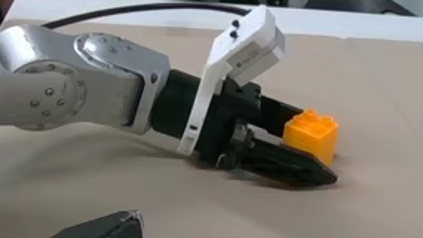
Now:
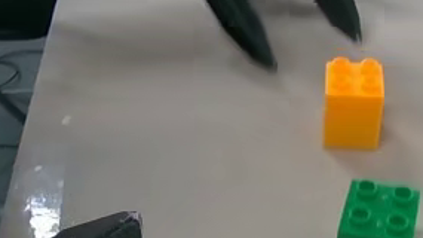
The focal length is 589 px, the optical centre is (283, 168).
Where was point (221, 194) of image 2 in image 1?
out of view
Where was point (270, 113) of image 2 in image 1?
out of view
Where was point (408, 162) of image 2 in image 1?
out of view
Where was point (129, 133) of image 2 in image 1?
out of view
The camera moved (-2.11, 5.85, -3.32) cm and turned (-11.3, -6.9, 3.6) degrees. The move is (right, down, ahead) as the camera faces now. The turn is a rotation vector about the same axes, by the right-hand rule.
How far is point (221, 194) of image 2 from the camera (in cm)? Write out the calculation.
Match in image 1: out of view, so can't triangulate
Depth by eye ≈ 29.9 cm
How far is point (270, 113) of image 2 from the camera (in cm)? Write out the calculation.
Match in image 1: out of view, so can't triangulate
Depth by eye ≈ 34.5 cm
